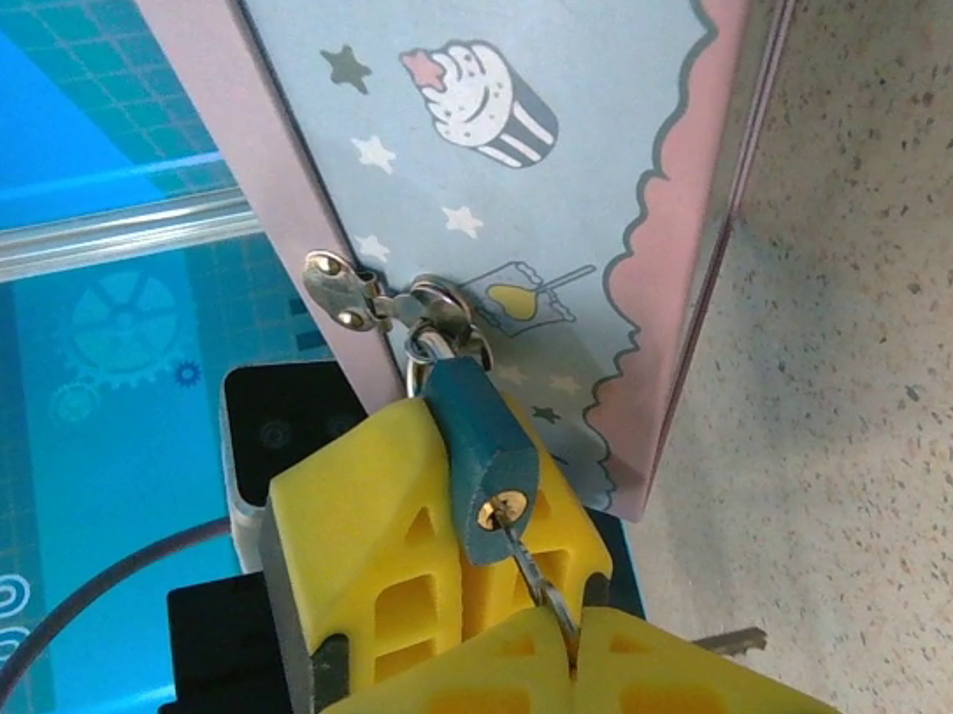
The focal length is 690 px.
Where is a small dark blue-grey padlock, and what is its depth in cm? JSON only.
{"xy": [494, 455], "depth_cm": 9.6}
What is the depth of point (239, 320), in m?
0.784
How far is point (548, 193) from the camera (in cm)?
9.2
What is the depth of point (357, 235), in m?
0.111
